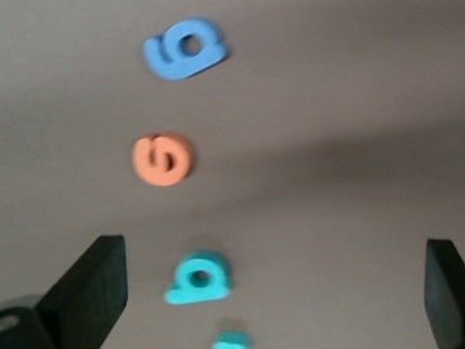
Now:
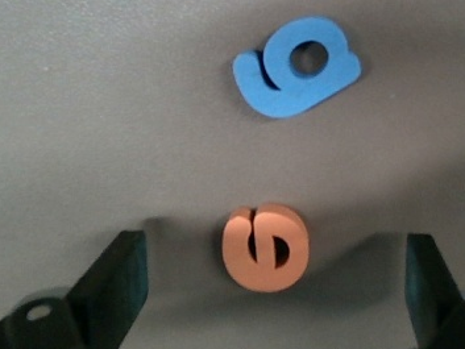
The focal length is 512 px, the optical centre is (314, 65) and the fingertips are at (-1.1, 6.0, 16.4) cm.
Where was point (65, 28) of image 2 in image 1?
[42, 11]
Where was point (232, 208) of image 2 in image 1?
[143, 133]
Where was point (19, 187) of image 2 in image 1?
[10, 107]
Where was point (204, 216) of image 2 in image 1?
[124, 135]
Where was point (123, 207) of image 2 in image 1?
[75, 126]
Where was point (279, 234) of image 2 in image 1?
[170, 151]
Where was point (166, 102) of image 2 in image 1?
[103, 64]
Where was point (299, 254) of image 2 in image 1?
[182, 165]
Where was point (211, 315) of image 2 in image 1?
[124, 197]
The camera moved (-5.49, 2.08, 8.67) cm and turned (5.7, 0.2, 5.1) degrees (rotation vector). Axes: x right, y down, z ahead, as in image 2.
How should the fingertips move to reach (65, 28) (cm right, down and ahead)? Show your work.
Match in image 1: (42, 11)
Lens distortion: small
With the camera's turn undone = (42, 11) rotated by (-5.7, -0.2, -5.1) degrees = (39, 86)
Parallax in y = 86 - 28 = 58 px
Pixels from centre = 86 - 65 = 21 px
Depth = (focal length · move down - pixels from centre · move ahead) / parallax = (512 · 2.08 - 21 · 8.67) / 58 = (1064.96 - 182.07) / 58 = 882.89 / 58 = 15.2 cm
Right of the camera = (x - centre x) · depth / focal length = (65 - 314) · 15.2 / 512 = -7.4 cm
Down from the camera = (y - centre y) · depth / focal length = (28 - 65) · 15.2 / 512 = -1.1 cm
From the fingertips = (right, down, depth) - fingertips = (-7.4, -1.1, 15.2) - (-1.1, 6.0, 16.4) = (-6.3, -7.1, -1.2) cm
Between the fingers? no
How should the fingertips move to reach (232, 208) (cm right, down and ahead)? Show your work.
Match in image 1: (143, 133)
Lens distortion: small
With the camera's turn undone = (143, 133) rotated by (-5.7, -0.2, -5.1) degrees = (147, 201)
Parallax in x = 147 - 232 = -85 px
Pixels from centre = 147 - 314 = -167 px
Depth = (focal length · move right - pixels from centre · move ahead) / parallax = (512 · (-5.49) - (-167) · 8.67) / (-85) = (-2810.88 - (-1447.89)) / (-85) = -1362.99 / (-85) = 16.0 cm
Right of the camera = (x - centre x) · depth / focal length = (232 - 314) · 16.0 / 512 = -2.6 cm
Down from the camera = (y - centre y) · depth / focal length = (208 - 65) · 16.0 / 512 = 4.5 cm
From the fingertips = (right, down, depth) - fingertips = (-2.6, 4.5, 16.0) - (-1.1, 6.0, 16.4) = (-1.5, -1.5, -0.4) cm
Between the fingers? maybe
